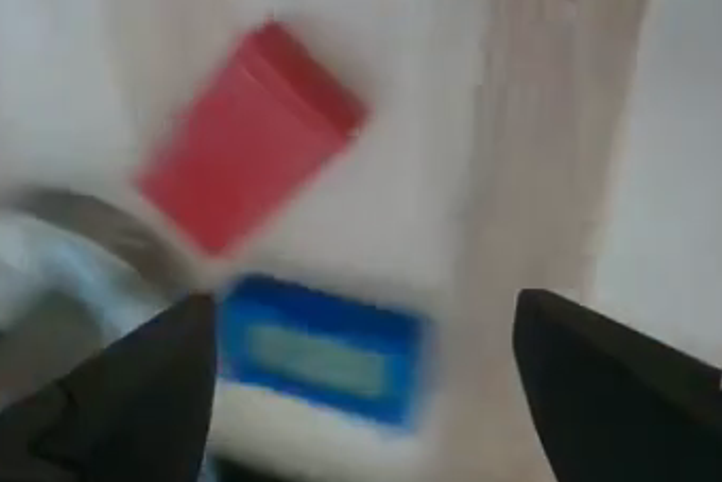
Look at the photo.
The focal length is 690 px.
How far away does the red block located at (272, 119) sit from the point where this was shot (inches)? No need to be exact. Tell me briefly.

7 inches, roughly.

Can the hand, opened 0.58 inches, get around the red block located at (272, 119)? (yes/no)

No

